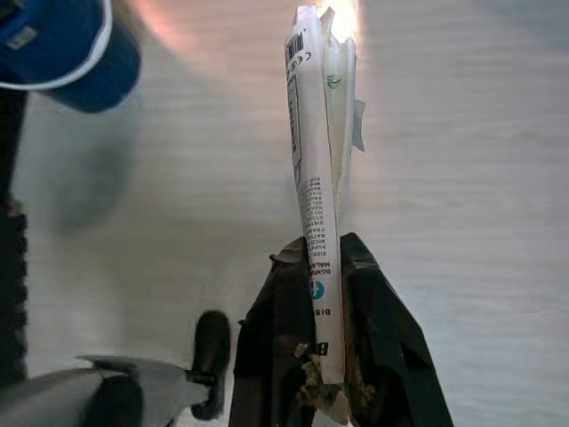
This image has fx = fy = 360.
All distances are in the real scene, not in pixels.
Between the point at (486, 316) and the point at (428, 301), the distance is 4 inches.
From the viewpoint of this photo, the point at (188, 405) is 20 inches away.
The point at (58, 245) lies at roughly 31 inches from the camera.
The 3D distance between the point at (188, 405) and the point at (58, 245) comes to 19 inches.
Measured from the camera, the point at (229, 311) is 26 inches away.
